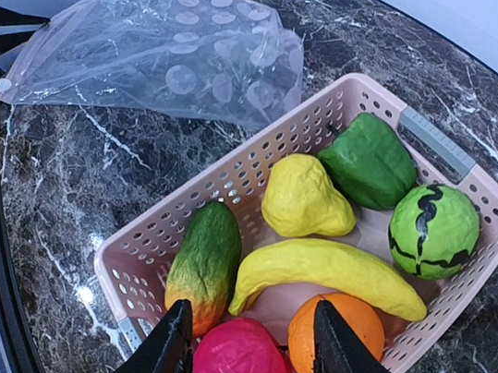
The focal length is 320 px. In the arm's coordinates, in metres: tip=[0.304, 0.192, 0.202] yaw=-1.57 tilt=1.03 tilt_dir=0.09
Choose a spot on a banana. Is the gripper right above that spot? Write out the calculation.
Banana: at (329, 264)
Where the gripper would land: (283, 329)
Gap right in the picture ≈ 0.037 m
Gap up in the picture ≈ 0.042 m
Picture right, in the arm's axes = (cos(yaw), sin(yaw)) = (cos(-1.57), sin(-1.57)) = (0.001, -1.000)
Picture up, in the arm's axes = (-sin(yaw), cos(yaw)) = (1.000, 0.001)
Move = gap right × picture right + gap up × picture up = 0.037 × (0.001, -1.000) + 0.042 × (1.000, 0.001) = (0.042, -0.037) m
New position = tip + move = (0.304, 0.192) + (0.042, -0.037) = (0.346, 0.155) m
Distance to move = √(0.042² + (-0.037)²) = 0.056 m
Lined up (within 0.02 m)? 0.056 ≥ 0.02, so no
